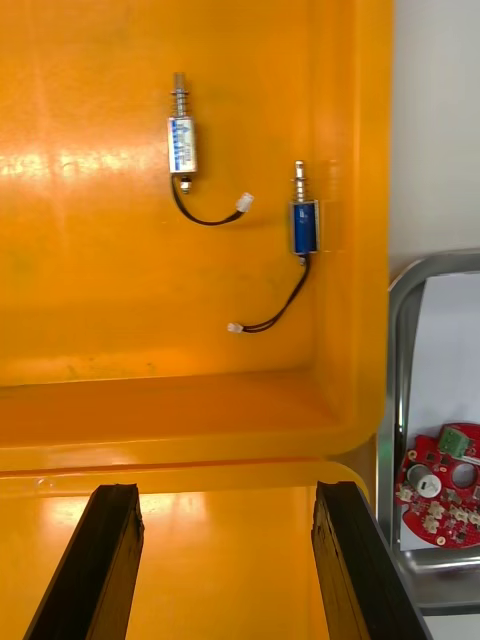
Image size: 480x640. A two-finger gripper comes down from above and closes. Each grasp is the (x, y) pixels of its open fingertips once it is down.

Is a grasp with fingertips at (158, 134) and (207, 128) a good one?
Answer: Yes

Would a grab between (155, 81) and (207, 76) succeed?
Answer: No

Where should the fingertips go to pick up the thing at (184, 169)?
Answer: [[152, 135], [215, 134]]

